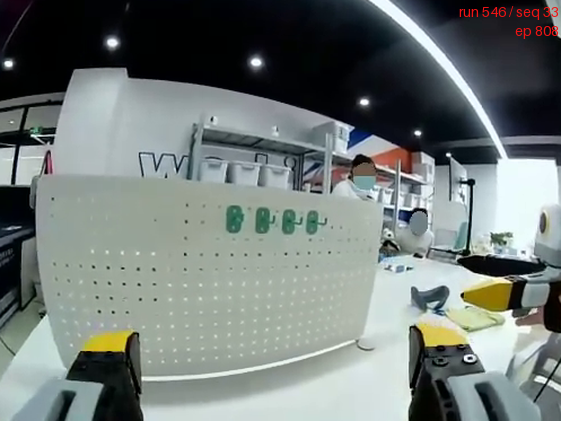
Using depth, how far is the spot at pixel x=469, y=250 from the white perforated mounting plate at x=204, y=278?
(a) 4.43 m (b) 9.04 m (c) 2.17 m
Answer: c
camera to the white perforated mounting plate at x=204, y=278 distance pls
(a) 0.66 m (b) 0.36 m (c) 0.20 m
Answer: b
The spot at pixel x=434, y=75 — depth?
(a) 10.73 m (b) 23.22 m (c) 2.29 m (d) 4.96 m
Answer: c
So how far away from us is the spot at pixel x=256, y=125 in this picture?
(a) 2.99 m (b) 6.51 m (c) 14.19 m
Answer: a
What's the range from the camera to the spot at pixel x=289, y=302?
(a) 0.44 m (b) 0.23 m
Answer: a
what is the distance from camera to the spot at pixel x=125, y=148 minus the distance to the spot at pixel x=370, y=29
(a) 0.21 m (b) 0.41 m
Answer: b
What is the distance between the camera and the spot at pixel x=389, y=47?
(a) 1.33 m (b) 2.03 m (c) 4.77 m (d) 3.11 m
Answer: b
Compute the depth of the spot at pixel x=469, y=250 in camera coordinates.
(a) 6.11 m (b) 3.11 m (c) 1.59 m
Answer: c
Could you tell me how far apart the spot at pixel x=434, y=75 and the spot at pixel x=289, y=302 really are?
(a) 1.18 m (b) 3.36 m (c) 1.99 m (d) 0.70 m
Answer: b
